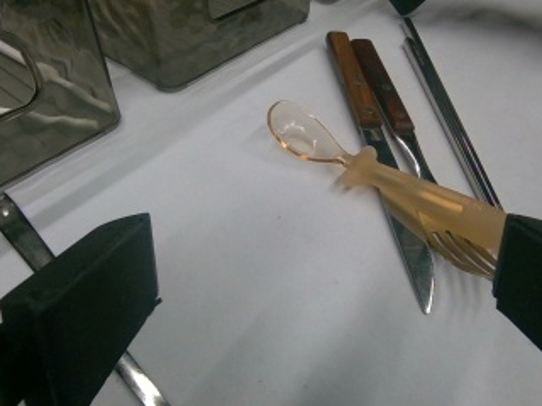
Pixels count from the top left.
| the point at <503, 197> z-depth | 19 centimetres. |
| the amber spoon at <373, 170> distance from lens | 18 centimetres. |
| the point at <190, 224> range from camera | 16 centimetres. |
